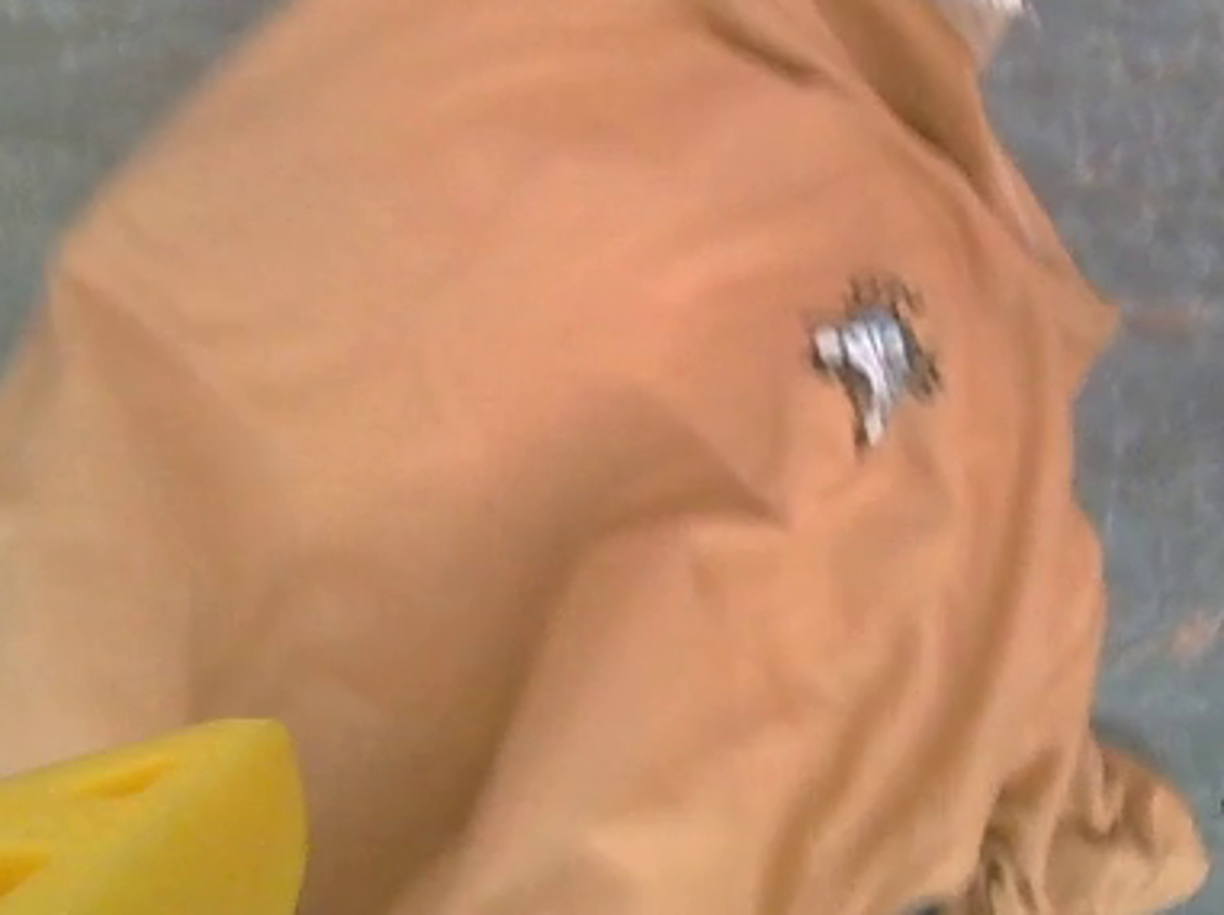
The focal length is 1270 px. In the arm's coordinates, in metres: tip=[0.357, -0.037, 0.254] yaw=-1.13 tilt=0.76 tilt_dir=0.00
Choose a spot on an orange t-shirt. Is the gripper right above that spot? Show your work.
Orange t-shirt: pixel (473, 566)
Going straight down, the gripper lands at: (420, 629)
Gap right in the picture: about 0.012 m
Gap up in the picture: about 0.015 m
Picture right, in the arm's axes = (cos(yaw), sin(yaw)) = (cos(-1.13), sin(-1.13)) = (0.427, -0.904)
Picture up, in the arm's axes = (-sin(yaw), cos(yaw)) = (0.904, 0.427)
Move = gap right * picture right + gap up * picture up = 0.012 * (0.427, -0.904) + 0.015 * (0.904, 0.427) = (0.019, -0.004) m
New position = tip + move = (0.357, -0.037) + (0.019, -0.004) = (0.376, -0.041) m
Distance to move = sqrt(0.019^2 + (-0.004)^2) = 0.019 m
Lined up (within 0.02 m)? 0.019 < 0.02, so yes
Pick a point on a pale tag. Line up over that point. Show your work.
Pale tag: pixel (981, 1)
Going straight down, the gripper lands at: (420, 629)
Gap right in the picture: about 0.169 m
Gap up in the picture: about 0.192 m
Picture right, in the arm's axes = (cos(yaw), sin(yaw)) = (cos(-1.13), sin(-1.13)) = (0.427, -0.904)
Picture up, in the arm's axes = (-sin(yaw), cos(yaw)) = (0.904, 0.427)
Move = gap right * picture right + gap up * picture up = 0.169 * (0.427, -0.904) + 0.192 * (0.904, 0.427) = (0.246, -0.071) m
New position = tip + move = (0.357, -0.037) + (0.246, -0.071) = (0.603, -0.108) m
Distance to move = sqrt(0.246^2 + (-0.071)^2) = 0.256 m
Lined up already (within 0.02 m)? 0.256 >= 0.02, so no
